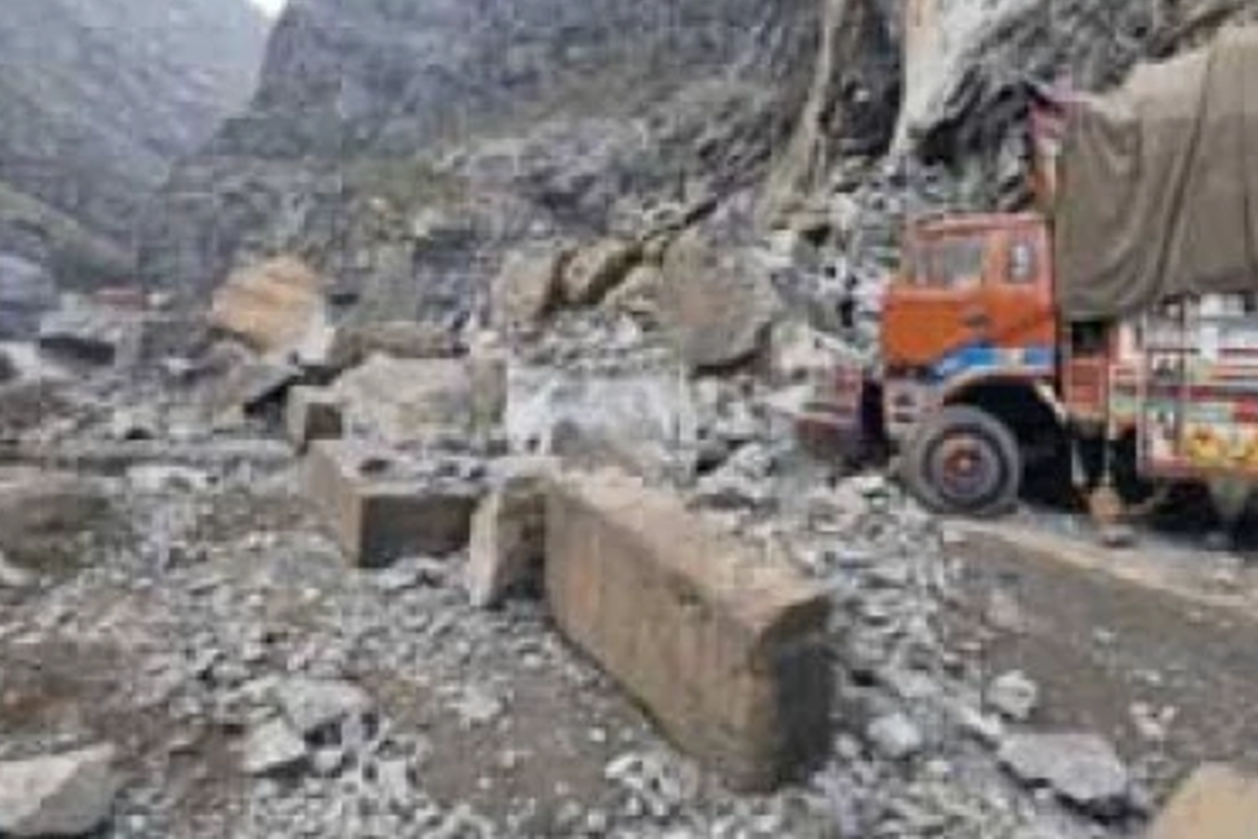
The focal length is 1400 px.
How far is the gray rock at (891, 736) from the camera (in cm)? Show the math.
Edge pixels: (866, 737), (923, 737)
True size ≈ 27.8 cm
Apparent size = 923 - 866 = 57 px
Depth = focal length * true size / apparent size = 1400 * 27.8 / 57 = 682.8 cm
